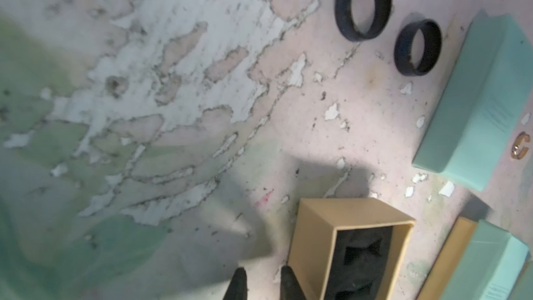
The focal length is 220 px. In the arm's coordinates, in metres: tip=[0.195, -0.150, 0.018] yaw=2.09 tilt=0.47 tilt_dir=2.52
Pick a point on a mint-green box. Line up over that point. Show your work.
Mint-green box: at (488, 89)
Spot straight below the gripper: (258, 260)
Error right in the picture ≈ 0.114 m
Error up in the picture ≈ 0.069 m
Picture right, in the arm's axes = (cos(yaw), sin(yaw)) = (cos(2.09), sin(2.09)) = (-0.496, 0.868)
Picture up, in the arm's axes = (-sin(yaw), cos(yaw)) = (-0.868, -0.496)
Move = error right × picture right + error up × picture up = 0.114 × (-0.496, 0.868) + 0.069 × (-0.868, -0.496) = (-0.116, 0.065) m
New position = tip + move = (0.195, -0.150) + (-0.116, 0.065) = (0.079, -0.085) m
Distance to move = √((-0.116)² + 0.065²) = 0.133 m
Lined up before the move (within 0.02 m)? 0.133 ≥ 0.02, so no
